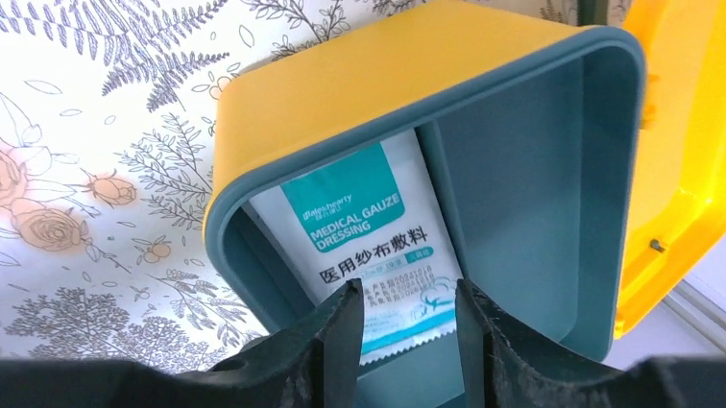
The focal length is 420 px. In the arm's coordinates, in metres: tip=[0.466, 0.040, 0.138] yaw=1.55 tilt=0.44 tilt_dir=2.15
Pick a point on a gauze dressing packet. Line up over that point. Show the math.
Gauze dressing packet: at (351, 216)
Where the gripper would land: (391, 255)
Offset right in the image ≈ -0.013 m
Offset up in the image ≈ 0.021 m
Image right, in the arm's axes = (cos(yaw), sin(yaw)) = (cos(1.55), sin(1.55)) = (0.021, 1.000)
Image up, in the arm's axes = (-sin(yaw), cos(yaw)) = (-1.000, 0.021)
Move = offset right × image right + offset up × image up = -0.013 × (0.021, 1.000) + 0.021 × (-1.000, 0.021) = (-0.021, -0.013) m
Target = tip + move = (0.466, 0.040) + (-0.021, -0.013) = (0.445, 0.027) m
Distance to move = √((-0.021)² + (-0.013)²) = 0.025 m
Already lined up (within 0.02 m)? 0.025 ≥ 0.02, so no
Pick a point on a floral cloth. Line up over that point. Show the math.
Floral cloth: at (120, 67)
Where the gripper would land: (391, 255)
Offset right in the image ≈ -0.092 m
Offset up in the image ≈ 0.054 m
Image right, in the arm's axes = (cos(yaw), sin(yaw)) = (cos(1.55), sin(1.55)) = (0.021, 1.000)
Image up, in the arm's axes = (-sin(yaw), cos(yaw)) = (-1.000, 0.021)
Move = offset right × image right + offset up × image up = -0.092 × (0.021, 1.000) + 0.054 × (-1.000, 0.021) = (-0.056, -0.091) m
Target = tip + move = (0.466, 0.040) + (-0.056, -0.091) = (0.410, -0.051) m
Distance to move = √((-0.056)² + (-0.091)²) = 0.107 m
Already lined up (within 0.02 m)? 0.107 ≥ 0.02, so no
